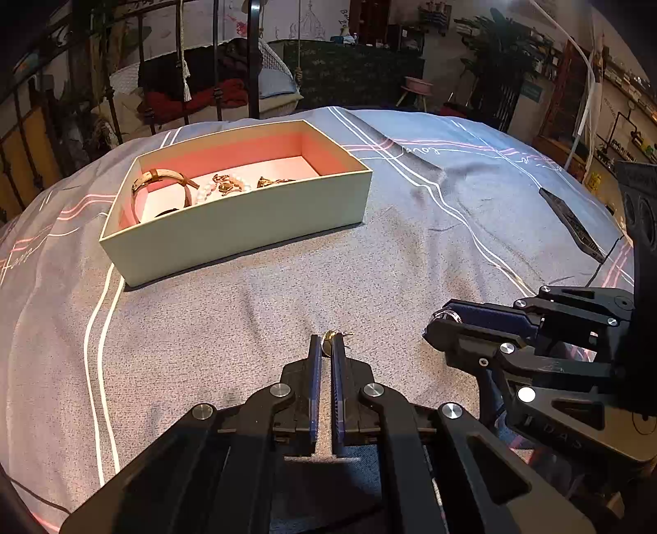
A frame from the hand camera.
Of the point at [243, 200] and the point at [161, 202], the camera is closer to the point at [243, 200].
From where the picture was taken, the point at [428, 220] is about 200 millimeters away.
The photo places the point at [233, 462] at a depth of 46 millimeters.
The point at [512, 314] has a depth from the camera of 107 millimeters.
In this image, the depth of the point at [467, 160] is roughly 299 millimeters.
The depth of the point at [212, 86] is 945 millimeters.
